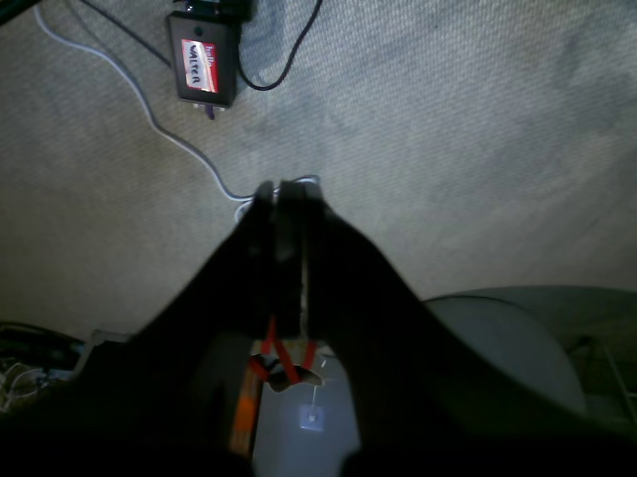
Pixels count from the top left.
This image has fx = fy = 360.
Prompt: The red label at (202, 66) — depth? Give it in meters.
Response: 0.553 meters

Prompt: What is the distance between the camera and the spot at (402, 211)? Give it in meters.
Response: 0.868 meters

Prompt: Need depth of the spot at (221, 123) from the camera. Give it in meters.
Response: 0.716 meters

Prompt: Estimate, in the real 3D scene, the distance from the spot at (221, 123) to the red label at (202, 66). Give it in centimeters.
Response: 16.7 centimeters

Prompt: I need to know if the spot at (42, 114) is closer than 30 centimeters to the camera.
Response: no

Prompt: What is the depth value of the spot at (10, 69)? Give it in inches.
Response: 25.1 inches

